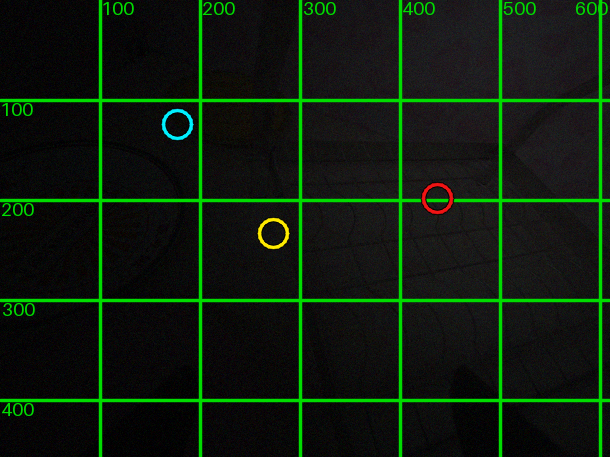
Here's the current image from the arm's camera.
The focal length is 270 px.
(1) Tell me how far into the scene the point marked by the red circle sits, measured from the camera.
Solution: 15 inches.
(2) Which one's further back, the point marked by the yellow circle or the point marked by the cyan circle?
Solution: The point marked by the cyan circle.
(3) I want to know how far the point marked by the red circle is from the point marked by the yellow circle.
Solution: 10 inches.
